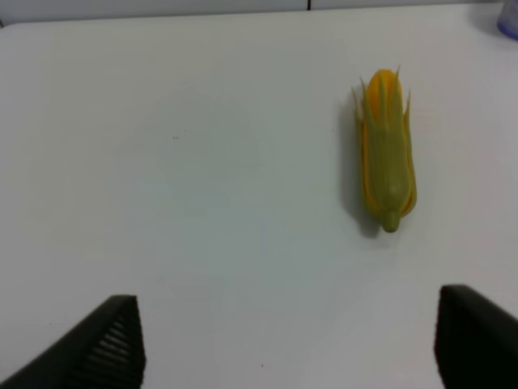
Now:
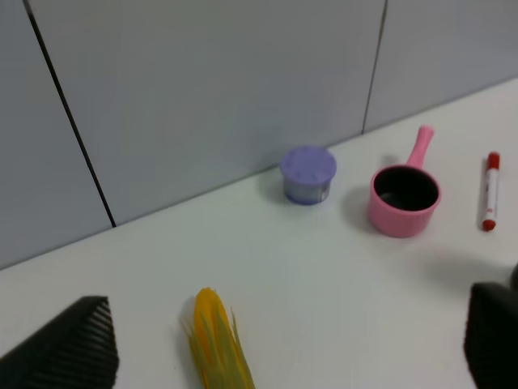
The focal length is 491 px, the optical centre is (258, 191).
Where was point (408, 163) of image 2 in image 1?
out of view
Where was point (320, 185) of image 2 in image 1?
out of view
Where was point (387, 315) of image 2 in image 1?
out of view
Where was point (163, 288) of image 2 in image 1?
[341, 66]
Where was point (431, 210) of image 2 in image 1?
out of view
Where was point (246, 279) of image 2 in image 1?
[429, 80]
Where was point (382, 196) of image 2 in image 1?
out of view
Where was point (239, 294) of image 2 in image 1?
[417, 89]
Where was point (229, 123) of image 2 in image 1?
out of view
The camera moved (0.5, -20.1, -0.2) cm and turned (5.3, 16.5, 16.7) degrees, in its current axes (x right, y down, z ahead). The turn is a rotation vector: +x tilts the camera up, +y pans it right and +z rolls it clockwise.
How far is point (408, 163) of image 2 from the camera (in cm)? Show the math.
Same point in image 1: out of view, so can't triangulate
Depth: about 67.2 cm
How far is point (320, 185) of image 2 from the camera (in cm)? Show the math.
Same point in image 1: out of view, so can't triangulate
Depth: about 63.8 cm
